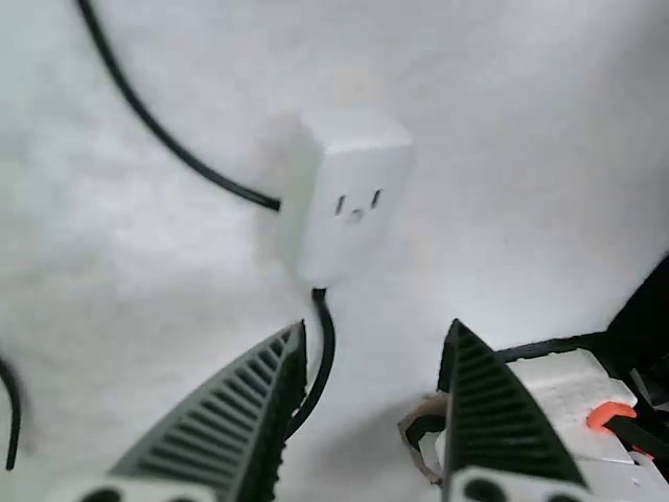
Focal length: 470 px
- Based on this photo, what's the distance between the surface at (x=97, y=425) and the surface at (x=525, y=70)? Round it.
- 22 cm.
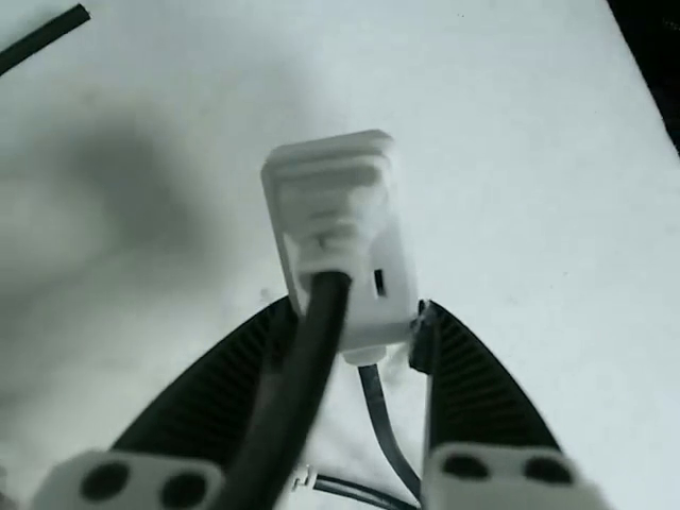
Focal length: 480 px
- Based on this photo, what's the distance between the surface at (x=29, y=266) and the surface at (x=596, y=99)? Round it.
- 27 cm.
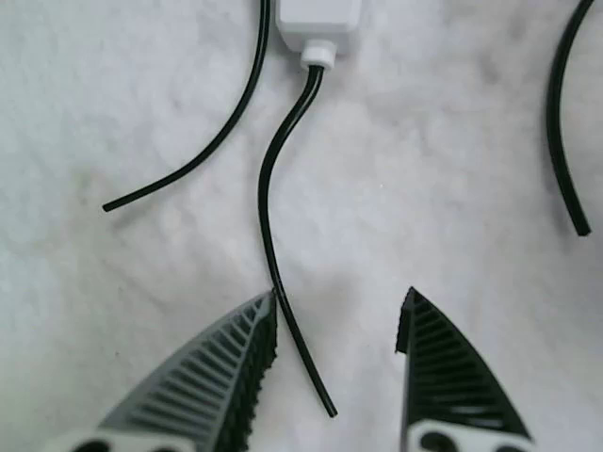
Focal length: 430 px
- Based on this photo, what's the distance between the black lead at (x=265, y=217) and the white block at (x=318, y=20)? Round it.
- 6 cm.
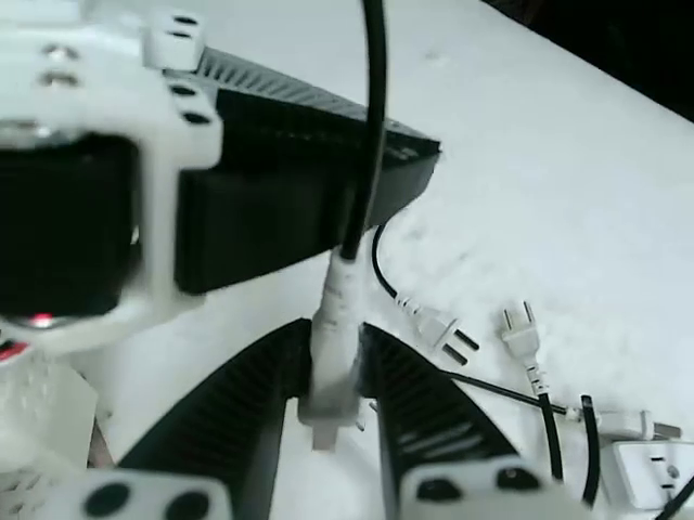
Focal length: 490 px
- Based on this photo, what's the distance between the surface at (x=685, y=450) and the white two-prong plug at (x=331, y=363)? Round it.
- 21 cm.
